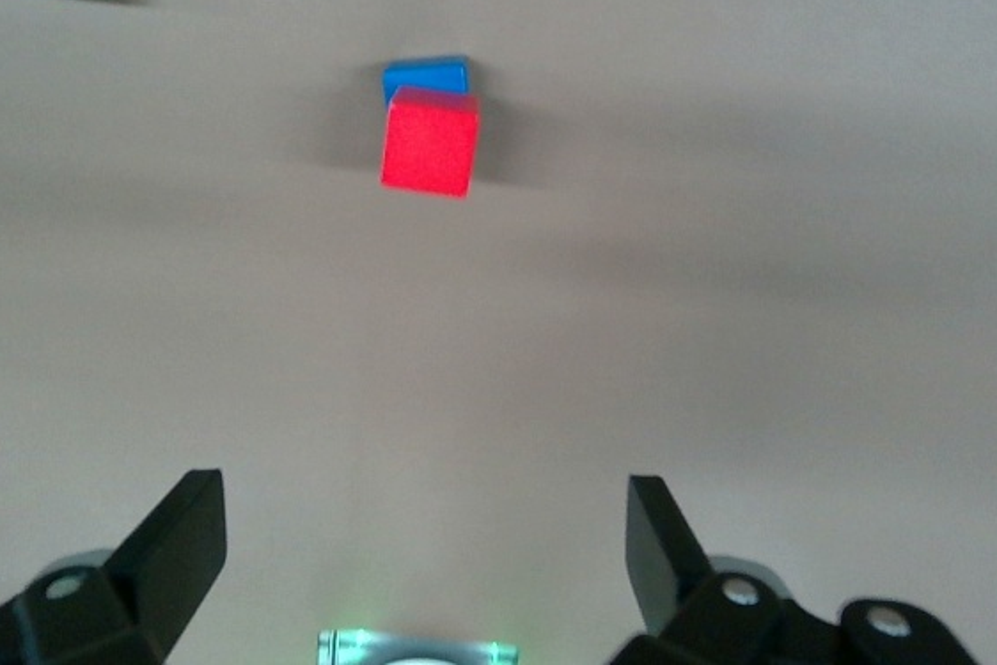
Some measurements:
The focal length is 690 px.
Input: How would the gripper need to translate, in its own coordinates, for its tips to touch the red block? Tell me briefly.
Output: About 12 mm left, 98 mm up and 220 mm forward.
